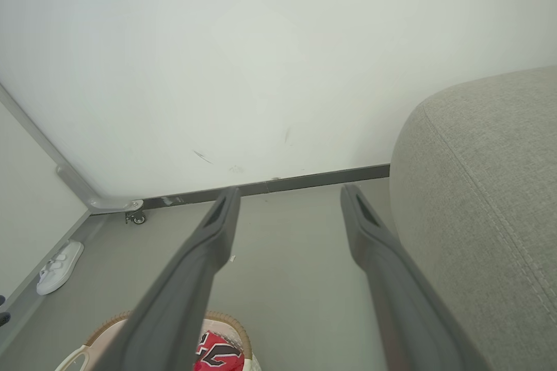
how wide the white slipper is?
Approx. 74 millimetres.
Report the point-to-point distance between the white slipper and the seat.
Approx. 1017 millimetres.
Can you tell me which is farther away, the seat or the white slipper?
The white slipper.
